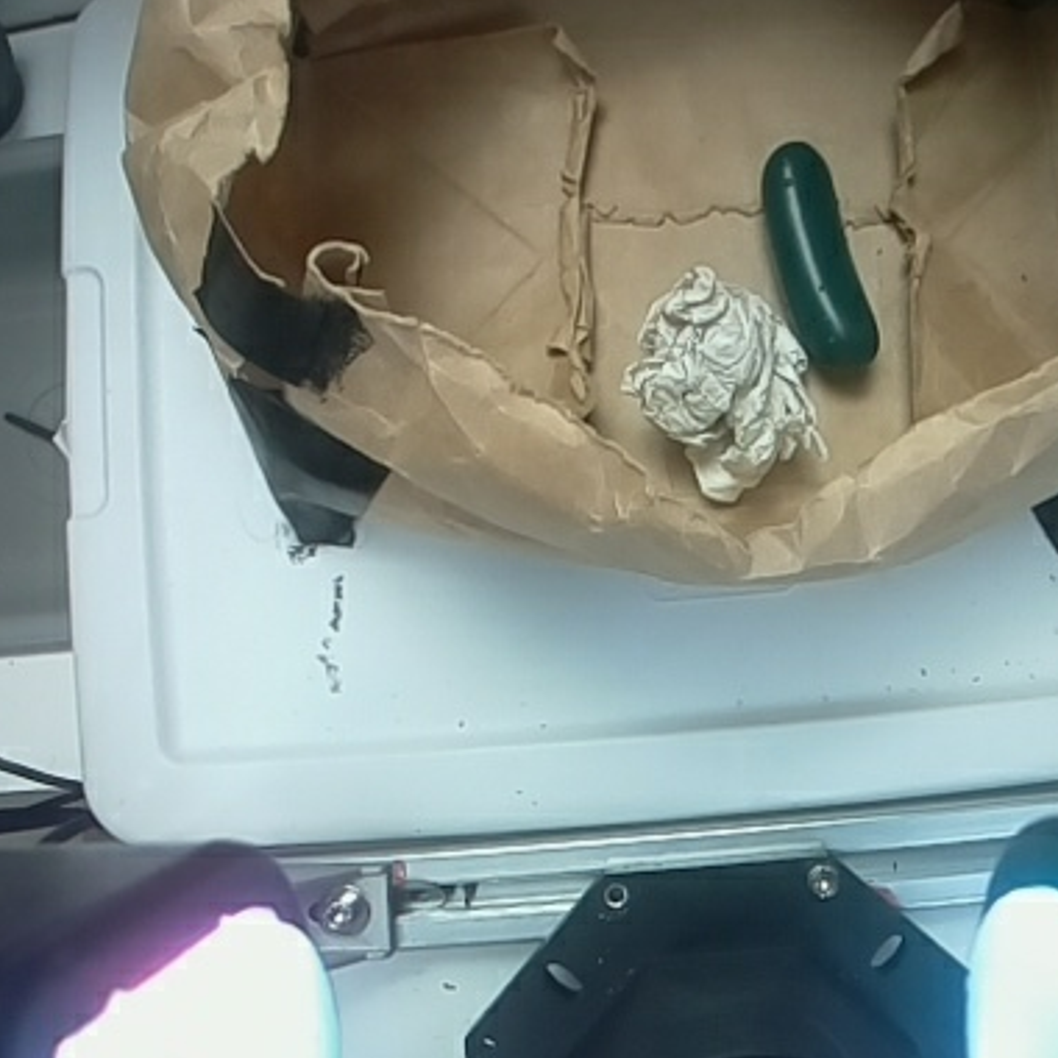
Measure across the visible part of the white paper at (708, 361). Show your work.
True size ≈ 5.6 cm
Opposite edges: (661, 299), (783, 461)
Size in the image = √((783 - 661)² + (461 - 299)²) = 203 px
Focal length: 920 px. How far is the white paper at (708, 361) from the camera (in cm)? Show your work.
Distance from the camera = focal length × true size / size in the image = 920 × 5.6 / 203 = 25.4 cm
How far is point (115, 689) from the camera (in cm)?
28.4
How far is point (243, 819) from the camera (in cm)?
28.0
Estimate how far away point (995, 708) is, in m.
0.276
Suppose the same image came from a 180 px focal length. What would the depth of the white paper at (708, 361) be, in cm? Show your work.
Distance from the camera = focal length × true size / size in the image = 180 × 5.6 / 203 = 5.0 cm
